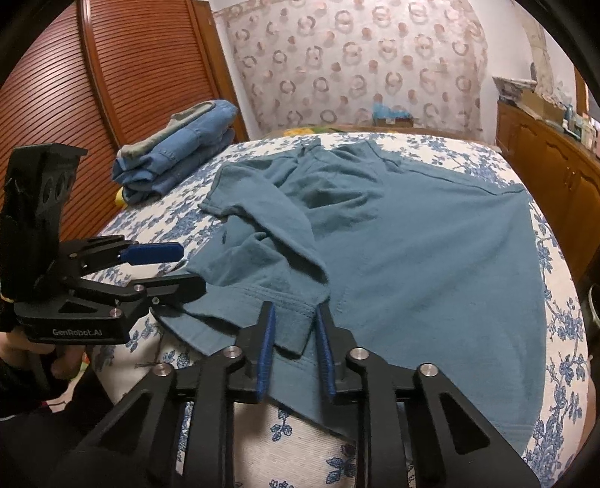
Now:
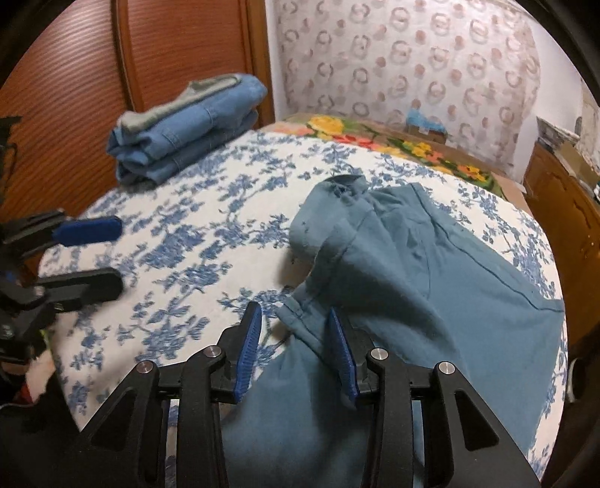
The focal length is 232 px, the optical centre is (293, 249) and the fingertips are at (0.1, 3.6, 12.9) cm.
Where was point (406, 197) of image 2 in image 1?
[361, 150]
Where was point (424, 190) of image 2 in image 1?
[377, 145]
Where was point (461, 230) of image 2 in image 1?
[410, 161]
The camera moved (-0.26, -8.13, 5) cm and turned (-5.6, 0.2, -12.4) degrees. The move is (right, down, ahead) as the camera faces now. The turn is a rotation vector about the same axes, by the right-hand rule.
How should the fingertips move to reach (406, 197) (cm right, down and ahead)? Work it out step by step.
Same point in image 1: (361, 150)
Lens distortion: too large to triangulate
Depth ~ 21.8 cm
Right of the camera ~ 11.8 cm
Down from the camera ~ -5.4 cm
Offset = (right, down, depth) - fingertips = (11.8, -5.4, 21.8) - (0.1, 3.6, 12.9) = (11.7, -9.0, 8.9) cm
Is that point where the fingertips would close? no
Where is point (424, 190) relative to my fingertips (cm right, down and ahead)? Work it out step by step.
Same point in image 1: (377, 145)
Lens distortion: too large to triangulate
Depth ~ 22.1 cm
Right of the camera ~ 14.5 cm
Down from the camera ~ -6.5 cm
Offset = (right, down, depth) - fingertips = (14.5, -6.5, 22.1) - (0.1, 3.6, 12.9) = (14.4, -10.1, 9.2) cm
Is that point where the fingertips would close? no
